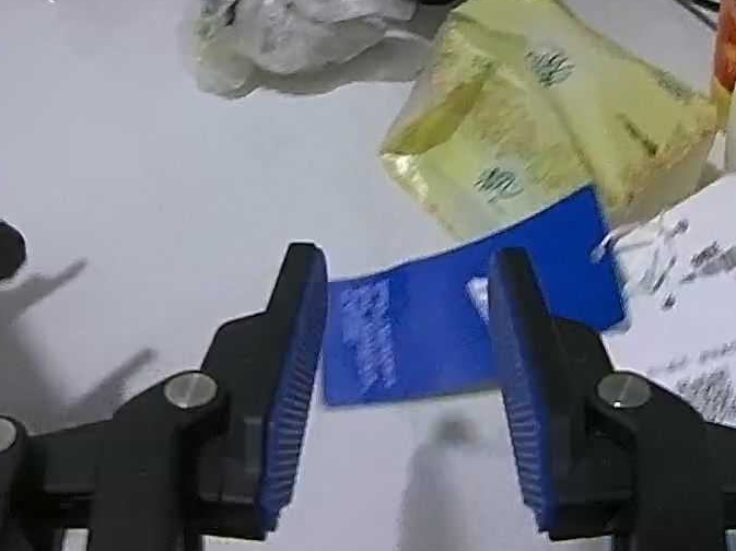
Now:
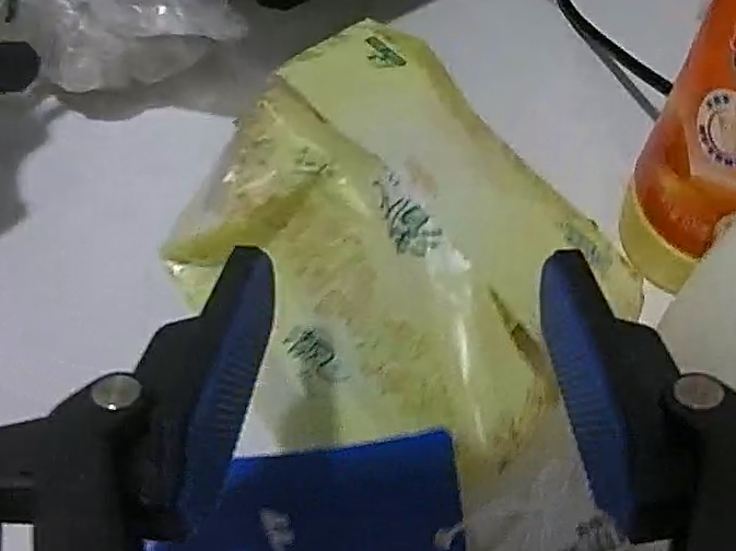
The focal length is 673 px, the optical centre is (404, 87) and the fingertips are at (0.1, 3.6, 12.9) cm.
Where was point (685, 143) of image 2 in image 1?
[734, 21]
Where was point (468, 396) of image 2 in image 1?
[604, 164]
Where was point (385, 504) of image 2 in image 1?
[550, 246]
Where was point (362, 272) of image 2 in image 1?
[526, 123]
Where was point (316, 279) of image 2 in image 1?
[495, 136]
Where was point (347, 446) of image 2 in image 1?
[523, 220]
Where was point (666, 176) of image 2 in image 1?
[729, 50]
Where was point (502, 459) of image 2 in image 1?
[630, 193]
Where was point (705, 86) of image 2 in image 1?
out of view
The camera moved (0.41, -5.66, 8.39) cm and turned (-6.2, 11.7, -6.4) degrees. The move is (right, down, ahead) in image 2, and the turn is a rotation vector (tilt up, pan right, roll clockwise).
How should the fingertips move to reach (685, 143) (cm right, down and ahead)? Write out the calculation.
Match in image 1: (734, 21)
Lens distortion: noticeable, but triangulation still works here
Without the rotation = (734, 21) rotated by (6.2, -11.7, 6.4) degrees = (589, -18)
Shift in y = -18 - 143 = -161 px
Pixels from centre = -18 - 87 = -105 px
Depth = (focal length · move down - pixels from centre · move ahead) / shift = (673 · (-5.66) - (-105) · 8.39) / (-161) = (-3809.18 - (-880.95)) / (-161) = -2928.23 / (-161) = 18.2 cm
Right of the camera ≈ 8.1 cm
Down from the camera ≈ 1.6 cm
Offset = (right, down, depth) - fingertips = (8.1, 1.6, 18.2) - (0.1, 3.6, 12.9) = (8.0, -2.0, 5.3) cm
Is that point where the fingertips would close? no
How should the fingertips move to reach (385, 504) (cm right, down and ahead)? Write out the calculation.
Match in image 1: (550, 246)
Lens distortion: too large to triangulate
Estimated depth ≈ 11.7 cm
Right of the camera ≈ -0.4 cm
Down from the camera ≈ 8.4 cm
Offset = (right, down, depth) - fingertips = (-0.4, 8.4, 11.7) - (0.1, 3.6, 12.9) = (-0.5, 4.8, -1.2) cm
Is that point where the fingertips would close? no
